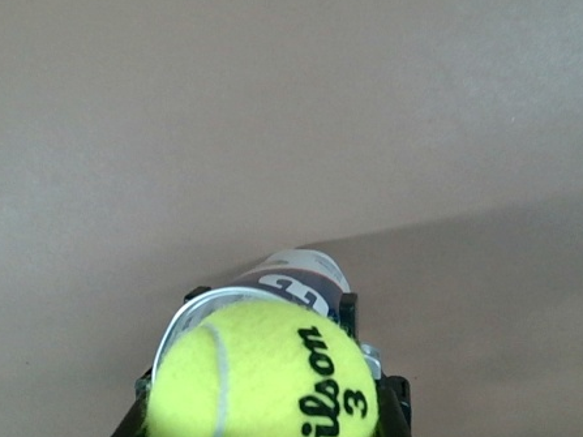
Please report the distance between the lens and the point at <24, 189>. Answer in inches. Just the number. 16.9
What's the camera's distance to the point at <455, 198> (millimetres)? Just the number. 379
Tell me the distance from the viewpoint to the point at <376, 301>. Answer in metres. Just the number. 0.398
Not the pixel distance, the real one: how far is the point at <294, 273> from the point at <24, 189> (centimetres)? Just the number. 28.0
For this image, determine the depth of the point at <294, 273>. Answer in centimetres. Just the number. 27.7
